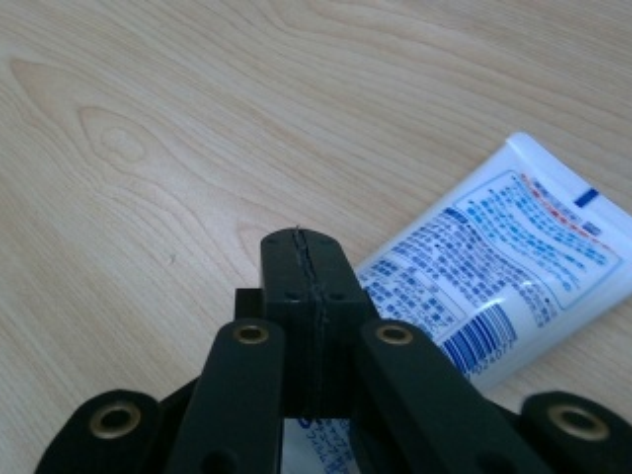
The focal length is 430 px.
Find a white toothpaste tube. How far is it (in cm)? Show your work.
Location: (548, 267)
Endpoints: (452, 191), (571, 331)
Size in pixels = sqrt((571 - 452)^2 + (331 - 191)^2) = 184 px
Actual size: about 5.4 cm
Distance = focal length * actual size / size in pixels = 430 * 5.4 / 184 = 12.6 cm
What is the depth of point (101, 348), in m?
0.141
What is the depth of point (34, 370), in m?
0.140
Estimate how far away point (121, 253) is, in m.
0.156
